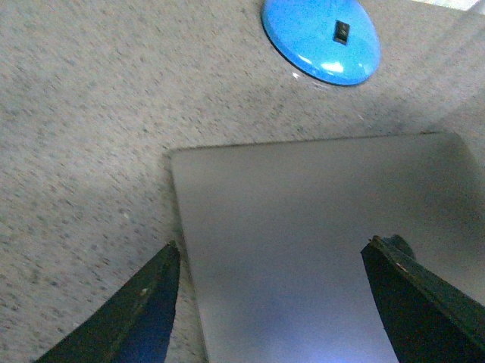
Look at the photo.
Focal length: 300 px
Input: What's the approach-axis offset to the lid located at (314, 38) from the fingertips?
Output: ~23.5 centimetres
Input: In this wrist-cam shot, is the lid located at (314, 38) right of the fingers?
Output: yes
